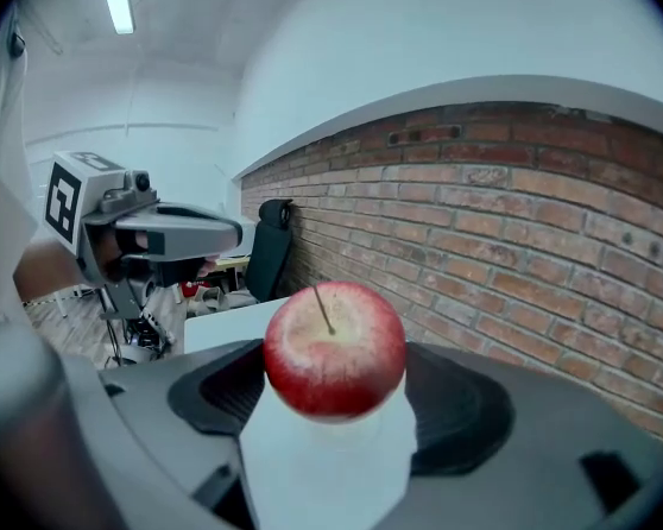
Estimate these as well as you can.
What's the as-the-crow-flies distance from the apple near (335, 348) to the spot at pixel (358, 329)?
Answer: 12 mm
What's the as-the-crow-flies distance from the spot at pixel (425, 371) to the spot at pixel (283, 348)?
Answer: 61 mm
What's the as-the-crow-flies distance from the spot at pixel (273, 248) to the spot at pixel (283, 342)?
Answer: 960 mm
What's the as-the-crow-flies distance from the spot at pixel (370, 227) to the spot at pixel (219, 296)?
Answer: 914 mm
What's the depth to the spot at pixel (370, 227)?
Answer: 620 mm
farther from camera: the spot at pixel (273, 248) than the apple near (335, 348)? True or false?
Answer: True
